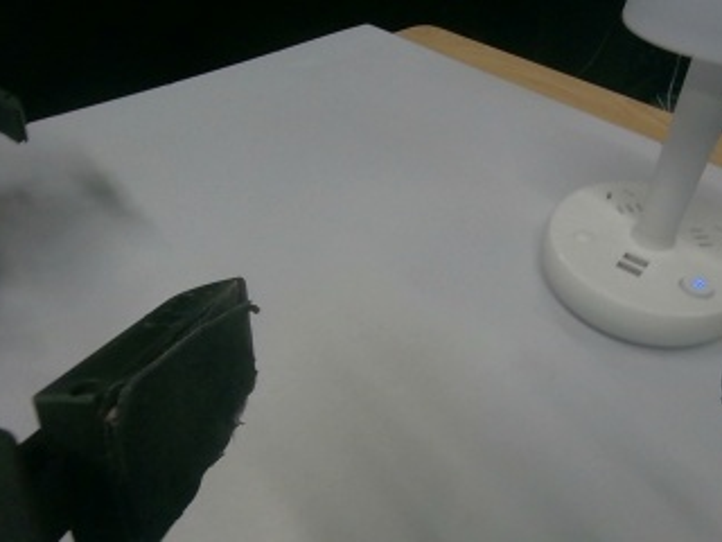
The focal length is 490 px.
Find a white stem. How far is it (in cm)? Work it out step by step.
Pixel: (714, 82)
Opposite edges: (663, 143), (705, 162)
Apparent span = √((705 − 663)² + (162 − 143)²) = 46 px
Real span ≈ 2.1 cm
Distance = focal length × real span / apparent span = 490 × 2.1 / 46 = 22.4 cm
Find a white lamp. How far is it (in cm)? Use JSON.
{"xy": [650, 260], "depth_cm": 26.2}
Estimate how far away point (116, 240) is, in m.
0.32
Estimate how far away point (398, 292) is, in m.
0.29
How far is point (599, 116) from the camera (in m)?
0.47
